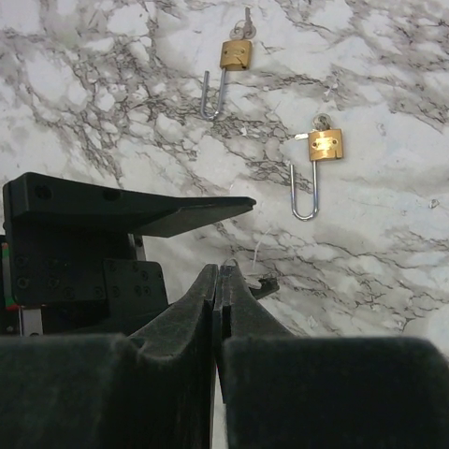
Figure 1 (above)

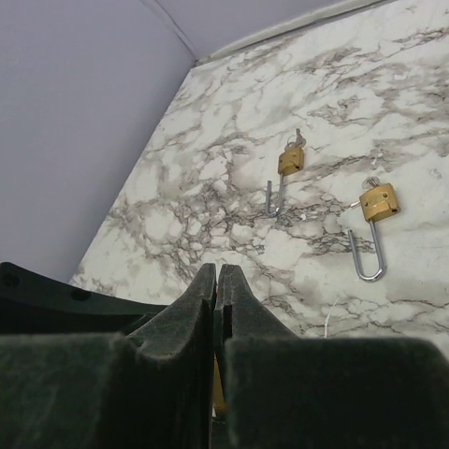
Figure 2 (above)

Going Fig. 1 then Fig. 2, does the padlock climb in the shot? no
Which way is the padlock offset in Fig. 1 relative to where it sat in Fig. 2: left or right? left
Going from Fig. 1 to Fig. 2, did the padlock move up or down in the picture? down
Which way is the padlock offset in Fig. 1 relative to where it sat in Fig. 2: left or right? left
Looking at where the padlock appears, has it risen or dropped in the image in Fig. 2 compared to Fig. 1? dropped
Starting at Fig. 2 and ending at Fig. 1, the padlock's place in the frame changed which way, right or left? left
